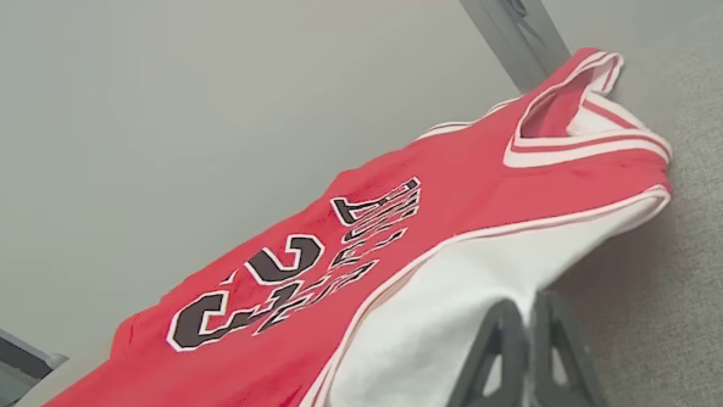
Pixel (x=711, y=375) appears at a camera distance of 5.8 inches.
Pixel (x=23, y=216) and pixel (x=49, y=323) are 8.1 inches apart.
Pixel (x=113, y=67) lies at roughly 28.1 inches from the camera.
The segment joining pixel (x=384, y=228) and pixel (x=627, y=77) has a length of 5.8 inches.
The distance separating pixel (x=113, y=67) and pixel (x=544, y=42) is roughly 18.0 inches.
